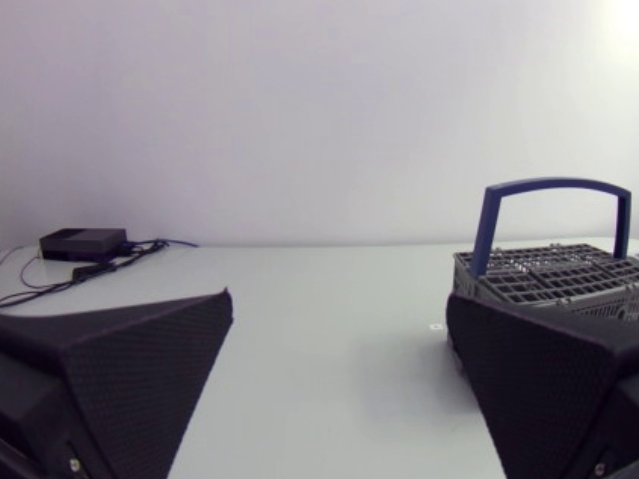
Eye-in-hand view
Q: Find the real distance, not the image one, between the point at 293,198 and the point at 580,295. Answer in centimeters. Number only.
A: 64.9
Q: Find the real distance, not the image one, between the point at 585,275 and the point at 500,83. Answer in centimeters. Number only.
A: 61.9
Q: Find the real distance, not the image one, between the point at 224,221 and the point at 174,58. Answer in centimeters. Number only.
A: 43.2
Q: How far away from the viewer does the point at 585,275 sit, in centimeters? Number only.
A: 27.5
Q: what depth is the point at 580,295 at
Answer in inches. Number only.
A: 9.7
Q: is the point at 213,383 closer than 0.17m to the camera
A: no
